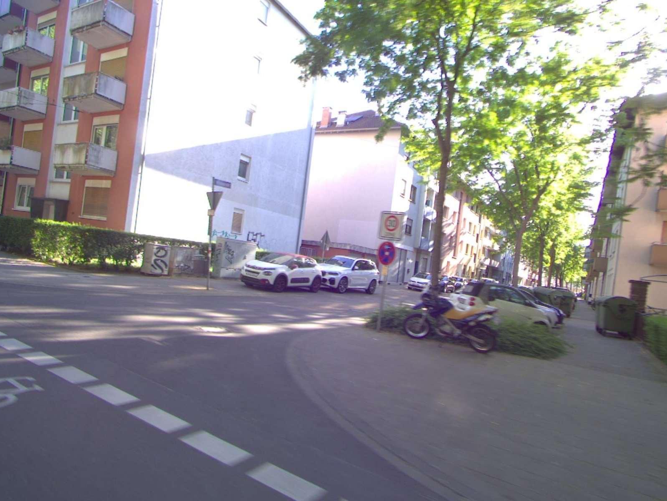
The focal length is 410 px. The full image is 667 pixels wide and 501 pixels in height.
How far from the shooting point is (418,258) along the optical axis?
129 ft

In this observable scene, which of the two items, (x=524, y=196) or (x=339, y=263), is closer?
(x=339, y=263)

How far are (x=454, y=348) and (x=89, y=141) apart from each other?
59.1 feet

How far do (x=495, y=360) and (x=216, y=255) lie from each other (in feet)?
40.7

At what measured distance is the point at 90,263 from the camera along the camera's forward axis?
43.4 feet

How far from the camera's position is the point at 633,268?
2238 centimetres

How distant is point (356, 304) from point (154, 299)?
838 centimetres

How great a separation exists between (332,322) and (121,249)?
25.3ft

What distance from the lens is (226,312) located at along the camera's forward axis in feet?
32.6

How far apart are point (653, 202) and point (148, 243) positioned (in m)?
25.2

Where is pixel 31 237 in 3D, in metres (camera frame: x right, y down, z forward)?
(-10.71, -0.42, 14.68)

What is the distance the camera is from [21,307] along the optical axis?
7.10 metres

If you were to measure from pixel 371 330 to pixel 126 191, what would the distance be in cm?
1221

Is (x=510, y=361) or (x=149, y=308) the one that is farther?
(x=149, y=308)

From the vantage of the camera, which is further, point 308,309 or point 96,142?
point 96,142

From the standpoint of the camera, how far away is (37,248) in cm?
1463

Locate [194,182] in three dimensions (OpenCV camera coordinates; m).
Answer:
(-6.54, -3.09, 19.56)

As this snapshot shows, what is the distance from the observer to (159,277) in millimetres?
14603

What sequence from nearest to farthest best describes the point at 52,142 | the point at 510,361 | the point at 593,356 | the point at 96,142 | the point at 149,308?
the point at 510,361, the point at 149,308, the point at 593,356, the point at 96,142, the point at 52,142

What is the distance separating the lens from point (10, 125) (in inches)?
893

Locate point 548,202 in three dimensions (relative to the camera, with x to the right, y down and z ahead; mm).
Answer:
(14095, -2998, 26999)

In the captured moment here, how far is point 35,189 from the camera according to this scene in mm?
20916

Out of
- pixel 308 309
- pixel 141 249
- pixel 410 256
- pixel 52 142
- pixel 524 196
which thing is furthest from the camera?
pixel 410 256
